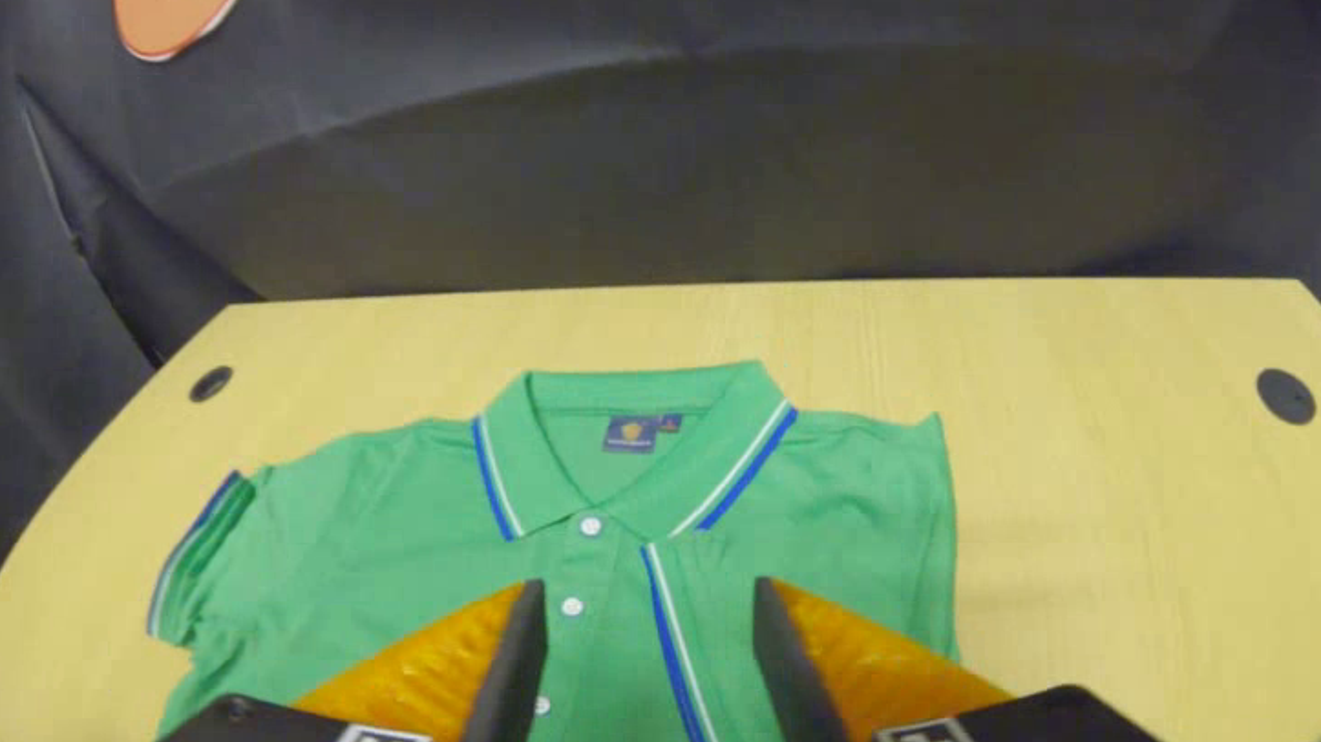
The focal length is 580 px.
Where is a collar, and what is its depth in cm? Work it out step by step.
Position in the image: (731, 399)
Endpoints: (479, 461), (773, 448)
Span in the image = sqrt((773 - 479)^2 + (461 - 448)^2) = 294 px
True span: about 15.5 cm
Depth = focal length * true span / span in the image = 580 * 15.5 / 294 = 30.6 cm
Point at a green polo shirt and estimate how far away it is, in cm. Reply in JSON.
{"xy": [642, 490], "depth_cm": 27.0}
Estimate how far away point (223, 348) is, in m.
0.491
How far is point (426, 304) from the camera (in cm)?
47.6
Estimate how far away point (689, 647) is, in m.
0.196
